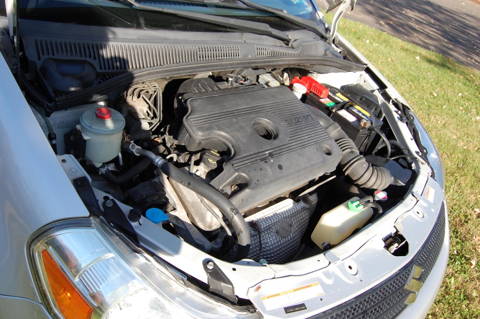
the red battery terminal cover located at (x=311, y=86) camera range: 1.73 m.
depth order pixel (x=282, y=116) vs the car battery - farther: The car battery.
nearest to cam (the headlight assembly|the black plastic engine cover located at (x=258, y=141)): The headlight assembly.
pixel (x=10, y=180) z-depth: 0.98 m.
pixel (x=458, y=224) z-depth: 2.14 m.
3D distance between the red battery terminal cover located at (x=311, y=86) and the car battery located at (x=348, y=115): 0.20 m.
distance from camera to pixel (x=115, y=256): 0.94 m.
